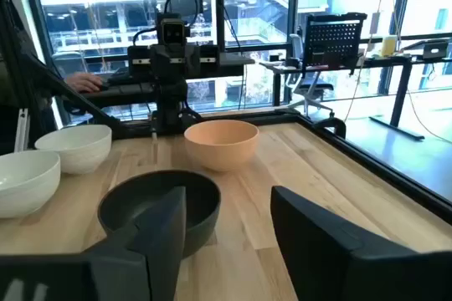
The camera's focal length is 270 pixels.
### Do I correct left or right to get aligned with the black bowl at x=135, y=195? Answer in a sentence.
Measured against the claw, the black bowl at x=135, y=195 lies left.

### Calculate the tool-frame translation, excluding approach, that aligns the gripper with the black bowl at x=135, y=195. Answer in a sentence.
The sideways and vertical offset from the gripper's axis to the black bowl at x=135, y=195 is 4.5 in left and 5.7 in down.

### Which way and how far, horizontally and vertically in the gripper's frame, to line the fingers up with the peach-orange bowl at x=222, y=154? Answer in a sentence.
In the gripper's own frame, pointing the fingers straight at the peach-orange bowl at x=222, y=154 calls for a shift of 0.8 in right and 5.0 in down.

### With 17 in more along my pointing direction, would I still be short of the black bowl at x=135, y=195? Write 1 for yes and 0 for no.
0

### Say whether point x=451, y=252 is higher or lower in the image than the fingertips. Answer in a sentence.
Point x=451, y=252 is lower in the image.

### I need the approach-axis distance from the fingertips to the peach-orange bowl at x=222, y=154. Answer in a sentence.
Along the gripper's pointing direction, the peach-orange bowl at x=222, y=154 lies ahead of the fingertips by 14.7 in.

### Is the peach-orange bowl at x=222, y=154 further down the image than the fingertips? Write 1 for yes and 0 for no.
0.

